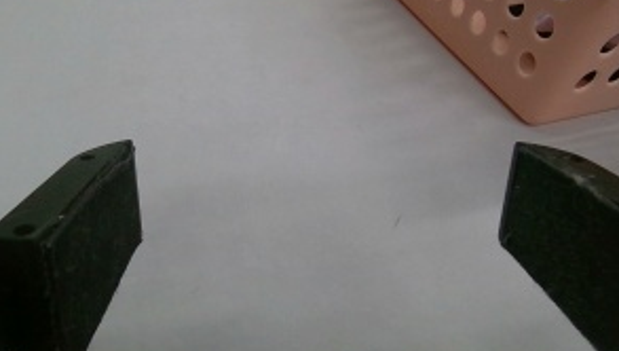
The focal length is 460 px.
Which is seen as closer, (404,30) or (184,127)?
(184,127)

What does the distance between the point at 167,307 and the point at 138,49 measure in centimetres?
14.3

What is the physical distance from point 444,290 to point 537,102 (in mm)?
98

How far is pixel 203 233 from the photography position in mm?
157

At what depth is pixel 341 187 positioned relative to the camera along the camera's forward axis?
175mm

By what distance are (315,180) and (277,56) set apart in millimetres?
83

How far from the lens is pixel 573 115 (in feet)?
0.681

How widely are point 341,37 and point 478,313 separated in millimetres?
156

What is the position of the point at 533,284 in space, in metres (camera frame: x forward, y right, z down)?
(0.154, 0.072, 0.035)

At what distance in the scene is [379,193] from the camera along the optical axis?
6.87 inches

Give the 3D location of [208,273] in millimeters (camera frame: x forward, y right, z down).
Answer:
(147, -33, 32)

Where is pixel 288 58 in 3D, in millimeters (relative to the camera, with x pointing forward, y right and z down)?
(229, -11, -59)

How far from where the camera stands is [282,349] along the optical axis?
0.133 meters

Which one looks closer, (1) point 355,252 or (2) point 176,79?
(1) point 355,252

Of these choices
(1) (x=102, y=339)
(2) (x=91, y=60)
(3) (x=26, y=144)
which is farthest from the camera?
(2) (x=91, y=60)

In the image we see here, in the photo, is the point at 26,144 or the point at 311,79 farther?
the point at 311,79

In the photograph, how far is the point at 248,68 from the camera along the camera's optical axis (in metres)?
0.221

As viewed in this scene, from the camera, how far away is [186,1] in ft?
0.856

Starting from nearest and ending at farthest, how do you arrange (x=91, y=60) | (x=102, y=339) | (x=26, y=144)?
1. (x=102, y=339)
2. (x=26, y=144)
3. (x=91, y=60)

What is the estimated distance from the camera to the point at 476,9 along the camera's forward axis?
0.707ft

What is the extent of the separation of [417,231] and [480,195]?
0.032m

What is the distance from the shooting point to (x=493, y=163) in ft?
0.618

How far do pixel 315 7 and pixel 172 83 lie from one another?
0.103 meters
